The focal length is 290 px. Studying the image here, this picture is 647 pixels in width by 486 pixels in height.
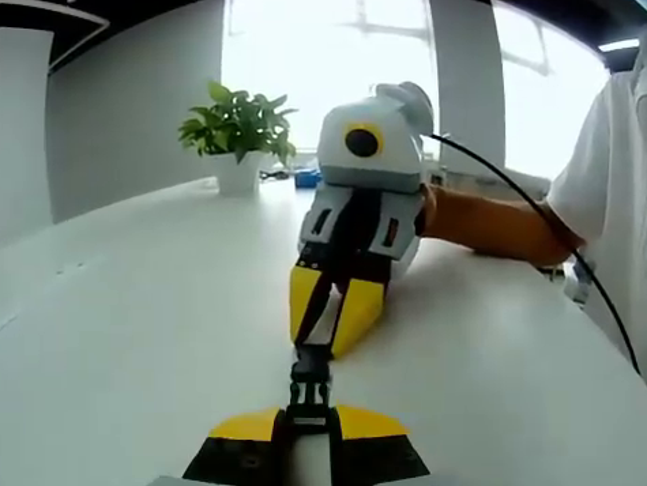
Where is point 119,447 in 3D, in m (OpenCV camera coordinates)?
(-0.094, 0.093, 0.083)

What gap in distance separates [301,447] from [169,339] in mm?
121

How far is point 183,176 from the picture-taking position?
214.8 centimetres

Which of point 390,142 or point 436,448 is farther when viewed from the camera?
point 390,142

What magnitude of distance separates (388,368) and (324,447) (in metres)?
0.066

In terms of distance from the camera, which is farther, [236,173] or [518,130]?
[518,130]

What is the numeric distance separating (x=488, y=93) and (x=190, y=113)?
240.5 centimetres

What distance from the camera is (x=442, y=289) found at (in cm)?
25.3

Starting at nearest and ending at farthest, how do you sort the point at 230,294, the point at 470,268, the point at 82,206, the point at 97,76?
the point at 230,294, the point at 470,268, the point at 97,76, the point at 82,206

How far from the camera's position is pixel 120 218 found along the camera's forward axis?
59.3 cm

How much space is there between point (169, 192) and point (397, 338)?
1086 millimetres

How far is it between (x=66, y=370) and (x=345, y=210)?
0.776 feet

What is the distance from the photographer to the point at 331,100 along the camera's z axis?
214.3 cm

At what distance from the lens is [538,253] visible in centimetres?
31.3

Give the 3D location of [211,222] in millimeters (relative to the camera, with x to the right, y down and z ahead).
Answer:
(-198, -39, 489)

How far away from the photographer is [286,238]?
0.390 m

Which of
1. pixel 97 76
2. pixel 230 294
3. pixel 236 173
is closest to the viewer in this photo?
pixel 230 294

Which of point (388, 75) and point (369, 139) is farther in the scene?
point (388, 75)

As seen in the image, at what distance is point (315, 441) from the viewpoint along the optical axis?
0.344 feet

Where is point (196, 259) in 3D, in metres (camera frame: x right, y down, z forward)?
(-0.148, 0.017, 0.316)

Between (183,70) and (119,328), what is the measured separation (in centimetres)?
247.6

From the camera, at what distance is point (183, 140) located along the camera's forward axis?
32.07 inches

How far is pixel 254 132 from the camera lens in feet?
2.548
